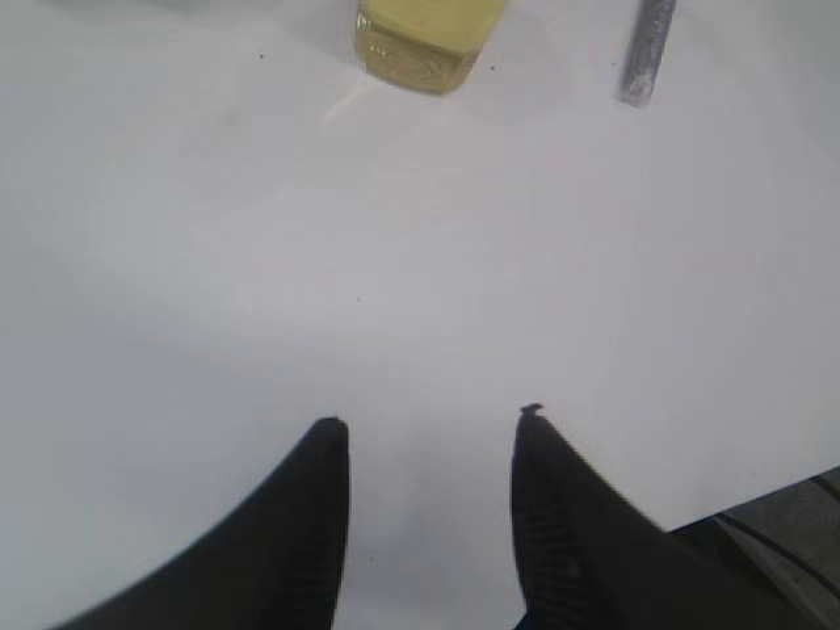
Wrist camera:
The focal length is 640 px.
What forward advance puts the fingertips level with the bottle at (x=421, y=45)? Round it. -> I'd say 21 cm.
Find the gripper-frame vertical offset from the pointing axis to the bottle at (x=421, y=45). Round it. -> Move the gripper 7 cm up.
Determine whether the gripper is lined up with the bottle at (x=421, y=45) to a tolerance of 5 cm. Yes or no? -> no
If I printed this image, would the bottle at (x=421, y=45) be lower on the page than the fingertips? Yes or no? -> No.
